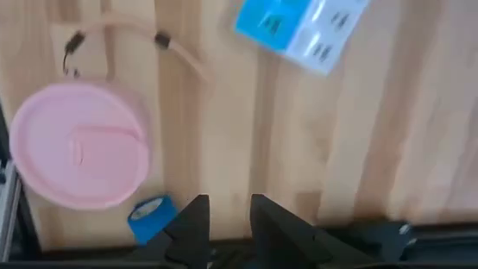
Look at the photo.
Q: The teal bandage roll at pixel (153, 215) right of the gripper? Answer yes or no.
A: No
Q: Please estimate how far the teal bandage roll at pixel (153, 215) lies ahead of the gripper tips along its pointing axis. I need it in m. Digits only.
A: 0.146
